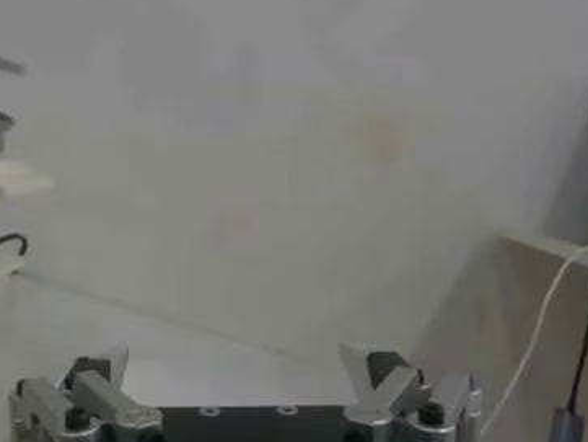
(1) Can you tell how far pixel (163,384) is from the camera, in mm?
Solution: 517 mm
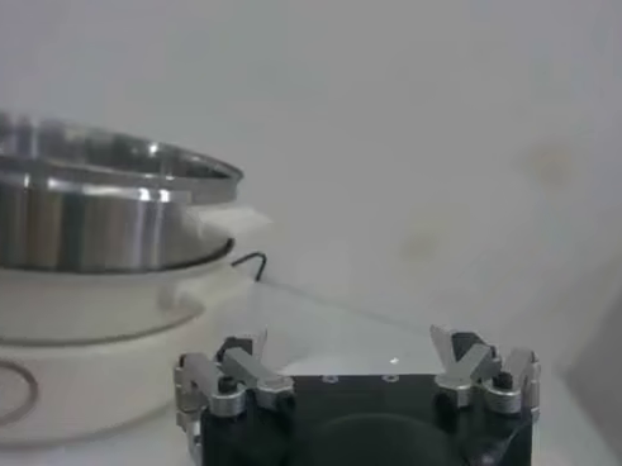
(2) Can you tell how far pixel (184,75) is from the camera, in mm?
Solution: 728 mm
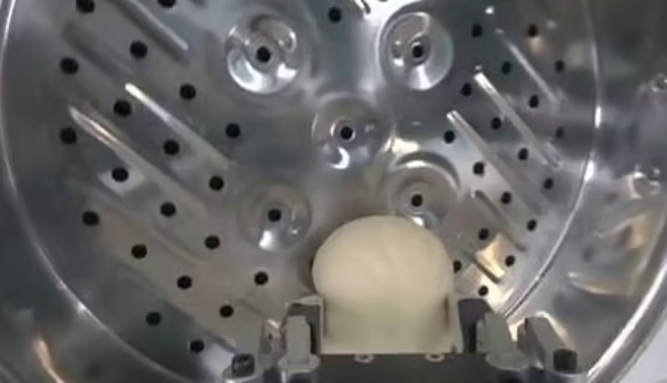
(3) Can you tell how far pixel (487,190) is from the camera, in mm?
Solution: 254 mm
